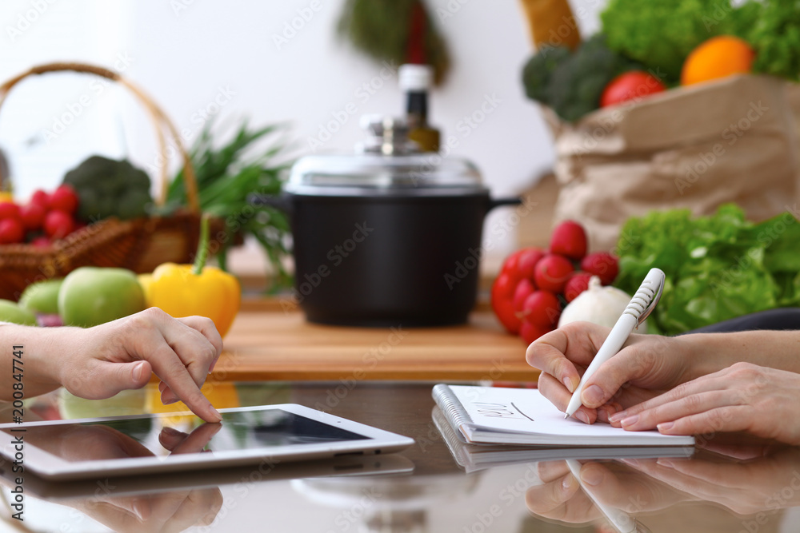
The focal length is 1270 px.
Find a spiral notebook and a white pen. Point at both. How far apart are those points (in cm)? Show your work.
Spiral notebook: at (531, 419), depth: about 93.9 cm
White pen: at (623, 329), depth: about 92.0 cm
Offset across the image: about 9.4 cm
Depth offset = 93.9 - 92.0 = 1.9 cm
Distance = sqrt(offset across the image^2 + depth offset^2) = sqrt(9.4^2 + 1.9^2) = 9.6 cm
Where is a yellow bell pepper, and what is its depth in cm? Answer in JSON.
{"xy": [197, 288], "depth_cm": 130.5}
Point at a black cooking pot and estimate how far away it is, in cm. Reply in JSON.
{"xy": [386, 234], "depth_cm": 143.6}
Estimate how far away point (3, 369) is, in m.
0.99
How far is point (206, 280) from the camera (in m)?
1.31
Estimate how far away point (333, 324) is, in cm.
150.3
